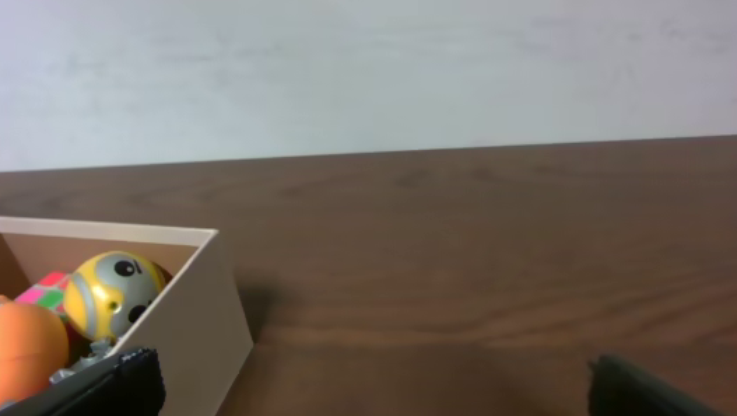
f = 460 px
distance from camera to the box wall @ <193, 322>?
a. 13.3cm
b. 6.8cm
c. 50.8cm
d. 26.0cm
d
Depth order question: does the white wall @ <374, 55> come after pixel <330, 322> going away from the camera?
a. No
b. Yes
b
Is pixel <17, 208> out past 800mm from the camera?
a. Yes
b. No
b
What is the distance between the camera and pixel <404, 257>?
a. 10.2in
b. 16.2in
b
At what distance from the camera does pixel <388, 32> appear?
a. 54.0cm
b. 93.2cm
a
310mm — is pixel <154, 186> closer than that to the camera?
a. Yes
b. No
b
